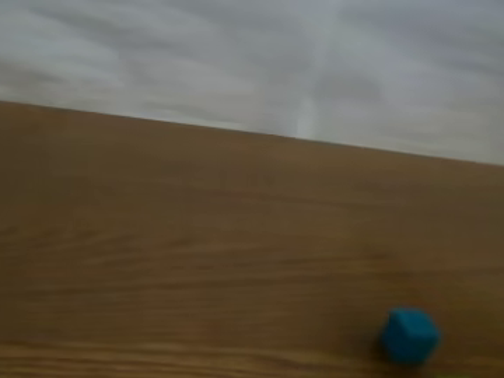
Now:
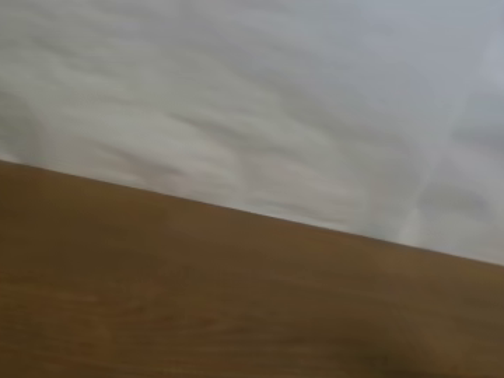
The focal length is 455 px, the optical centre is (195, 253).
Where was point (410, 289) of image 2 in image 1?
[305, 181]
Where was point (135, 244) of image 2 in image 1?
[6, 161]
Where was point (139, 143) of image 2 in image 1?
[1, 47]
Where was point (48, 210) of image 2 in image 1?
out of view
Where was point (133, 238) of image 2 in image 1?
[4, 155]
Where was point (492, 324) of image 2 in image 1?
[380, 206]
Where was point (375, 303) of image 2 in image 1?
[269, 197]
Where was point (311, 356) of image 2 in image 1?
[202, 255]
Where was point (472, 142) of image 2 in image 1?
[358, 22]
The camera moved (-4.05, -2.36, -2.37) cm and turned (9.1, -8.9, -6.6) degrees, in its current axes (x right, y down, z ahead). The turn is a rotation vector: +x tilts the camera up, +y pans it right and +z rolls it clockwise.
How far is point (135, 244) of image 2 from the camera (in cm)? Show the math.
Match in image 1: (6, 161)
Lens distortion: small
Corrected for the turn = (6, 161) rotated by (-9.1, 8.9, 6.6) degrees = (94, 221)
Disparity in x = 94 - 135 = -41 px
Pixels from centre = 94 - 195 = -101 px
Depth = (focal length × move right - pixels from centre × move ahead) / disparity = (455 × (-4.05) - (-101) × (-2.37)) / (-41) = (-1842.75 - 239.37) / (-41) = -2082.12 / (-41) = 50.8 cm
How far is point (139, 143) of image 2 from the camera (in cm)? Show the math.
Match in image 1: (1, 47)
Lens distortion: small
Corrected for the turn = (1, 47) rotated by (-9.1, 8.9, 6.6) degrees = (106, 122)
Disparity in x = 106 - 139 = -33 px
Pixels from centre = 106 - 195 = -89 px
Depth = (focal length × move right - pixels from centre × move ahead) / disparity = (455 × (-4.05) - (-89) × (-2.37)) / (-33) = (-1842.75 - 210.93) / (-33) = -2053.68 / (-33) = 62.2 cm
